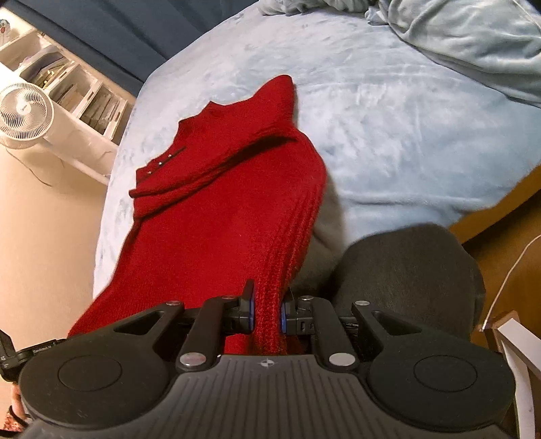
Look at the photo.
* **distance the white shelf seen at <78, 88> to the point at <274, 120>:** 147.4 centimeters
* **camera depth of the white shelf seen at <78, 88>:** 102.6 centimeters
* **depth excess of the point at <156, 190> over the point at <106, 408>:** 45.3 centimeters
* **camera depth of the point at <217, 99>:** 62.1 centimeters
